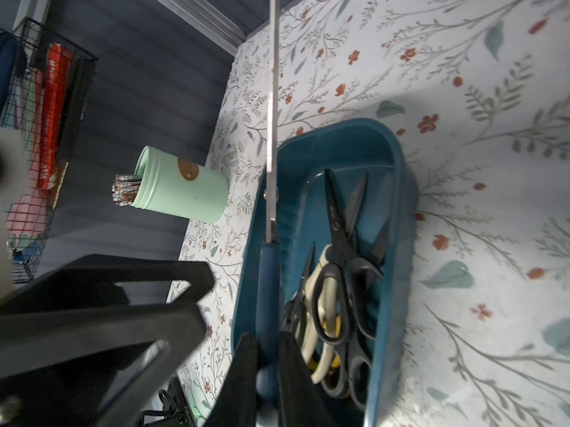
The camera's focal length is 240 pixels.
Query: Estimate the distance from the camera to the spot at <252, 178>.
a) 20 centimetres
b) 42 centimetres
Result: b
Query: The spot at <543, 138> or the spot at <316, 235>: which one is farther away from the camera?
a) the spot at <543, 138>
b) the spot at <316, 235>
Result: b
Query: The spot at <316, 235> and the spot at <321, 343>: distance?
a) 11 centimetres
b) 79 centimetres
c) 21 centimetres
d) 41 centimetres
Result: a
